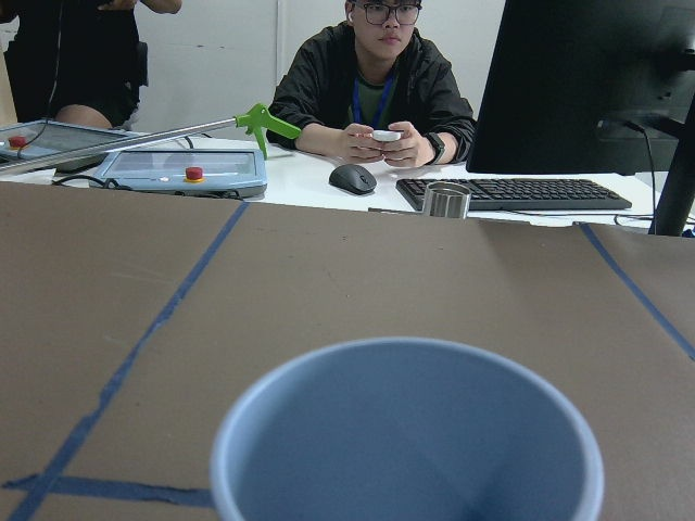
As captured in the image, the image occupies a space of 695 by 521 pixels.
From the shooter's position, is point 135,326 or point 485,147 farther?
point 485,147

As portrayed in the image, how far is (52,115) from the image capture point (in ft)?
4.608

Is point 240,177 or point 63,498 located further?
point 240,177

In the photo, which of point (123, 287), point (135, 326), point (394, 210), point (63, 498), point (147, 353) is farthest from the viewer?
point (394, 210)

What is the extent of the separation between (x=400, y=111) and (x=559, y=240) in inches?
35.00

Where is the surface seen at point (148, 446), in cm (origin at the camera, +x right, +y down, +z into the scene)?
(-10.7, 10.0, 26.8)

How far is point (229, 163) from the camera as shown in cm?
97.8

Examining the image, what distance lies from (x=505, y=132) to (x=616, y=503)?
1.563 feet

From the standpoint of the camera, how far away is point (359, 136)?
3.472 feet

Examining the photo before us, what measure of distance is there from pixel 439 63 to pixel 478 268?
0.998m

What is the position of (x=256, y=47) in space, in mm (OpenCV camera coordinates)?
(-422, -972, 2304)

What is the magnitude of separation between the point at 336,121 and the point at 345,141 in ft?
0.962

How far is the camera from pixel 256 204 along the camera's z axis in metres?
0.589

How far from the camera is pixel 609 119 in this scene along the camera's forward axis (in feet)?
2.175

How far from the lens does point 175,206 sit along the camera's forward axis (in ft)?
1.865

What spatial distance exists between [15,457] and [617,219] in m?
0.952

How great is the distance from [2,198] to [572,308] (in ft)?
1.965

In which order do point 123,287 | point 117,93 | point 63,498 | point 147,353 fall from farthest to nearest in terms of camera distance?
point 117,93 → point 123,287 → point 147,353 → point 63,498

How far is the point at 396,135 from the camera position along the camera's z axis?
1.019m

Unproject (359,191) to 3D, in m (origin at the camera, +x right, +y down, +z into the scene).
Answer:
(0.021, -0.127, 0.950)

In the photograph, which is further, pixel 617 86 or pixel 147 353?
pixel 617 86

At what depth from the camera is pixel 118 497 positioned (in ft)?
0.783

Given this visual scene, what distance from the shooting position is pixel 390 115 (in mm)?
1369
